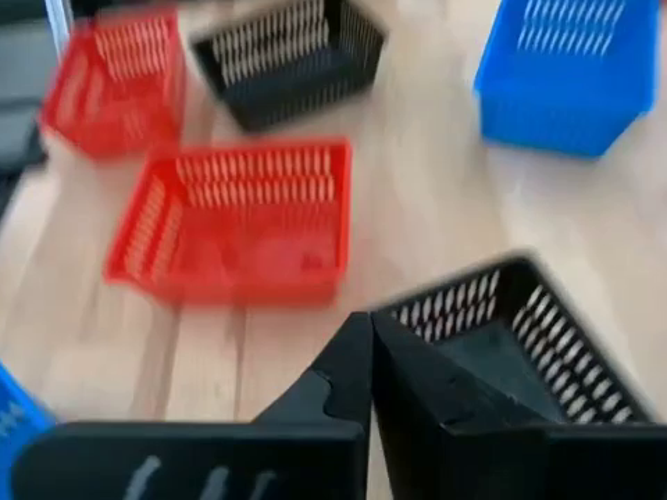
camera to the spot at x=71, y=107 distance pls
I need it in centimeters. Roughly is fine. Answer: 41 cm
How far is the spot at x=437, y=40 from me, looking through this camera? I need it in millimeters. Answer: 454 mm
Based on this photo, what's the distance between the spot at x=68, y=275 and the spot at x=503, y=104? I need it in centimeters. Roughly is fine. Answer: 35 cm
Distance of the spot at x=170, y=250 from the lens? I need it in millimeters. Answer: 335 mm
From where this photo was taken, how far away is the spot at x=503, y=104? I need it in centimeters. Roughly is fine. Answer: 32 cm
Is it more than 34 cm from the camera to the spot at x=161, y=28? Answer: yes
